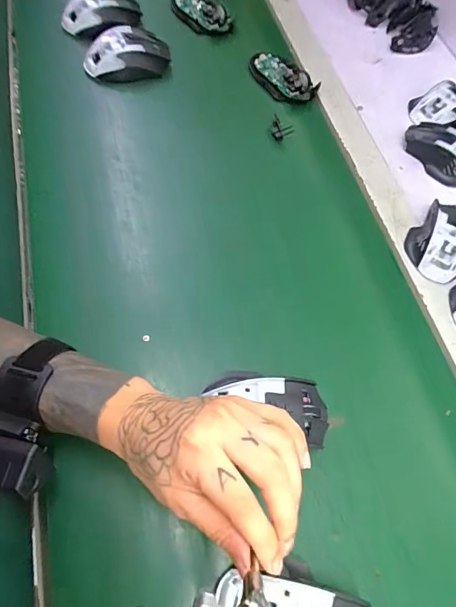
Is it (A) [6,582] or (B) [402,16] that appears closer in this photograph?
(A) [6,582]

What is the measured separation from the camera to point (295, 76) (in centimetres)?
58.9

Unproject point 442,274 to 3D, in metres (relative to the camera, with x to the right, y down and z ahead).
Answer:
(0.246, -0.033, 0.466)

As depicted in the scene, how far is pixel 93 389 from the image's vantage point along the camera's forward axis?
28.4 centimetres

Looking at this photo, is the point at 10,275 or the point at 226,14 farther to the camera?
the point at 226,14

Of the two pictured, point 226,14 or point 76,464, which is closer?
point 76,464

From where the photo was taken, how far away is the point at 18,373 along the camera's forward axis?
281mm

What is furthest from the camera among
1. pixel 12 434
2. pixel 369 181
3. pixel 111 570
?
pixel 369 181

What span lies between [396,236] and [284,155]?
1.025 ft

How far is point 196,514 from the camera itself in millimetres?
237

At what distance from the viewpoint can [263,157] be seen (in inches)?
28.38

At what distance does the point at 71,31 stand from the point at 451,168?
55.8 centimetres

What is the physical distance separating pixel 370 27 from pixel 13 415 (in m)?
0.805

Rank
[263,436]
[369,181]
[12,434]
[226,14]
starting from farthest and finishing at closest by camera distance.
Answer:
[226,14], [369,181], [12,434], [263,436]

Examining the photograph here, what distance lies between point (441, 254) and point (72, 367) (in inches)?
16.16

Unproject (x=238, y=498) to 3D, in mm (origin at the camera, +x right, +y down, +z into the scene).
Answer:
(6, 107, 221)

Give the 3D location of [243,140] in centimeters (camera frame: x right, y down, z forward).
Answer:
(2.6, -27.6, 68.3)

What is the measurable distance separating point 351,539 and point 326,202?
0.610 metres

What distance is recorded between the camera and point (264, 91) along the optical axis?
592 mm

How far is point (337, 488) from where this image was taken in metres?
0.357

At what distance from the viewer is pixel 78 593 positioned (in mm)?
314

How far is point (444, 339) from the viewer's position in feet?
1.427

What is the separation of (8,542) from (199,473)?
0.624ft
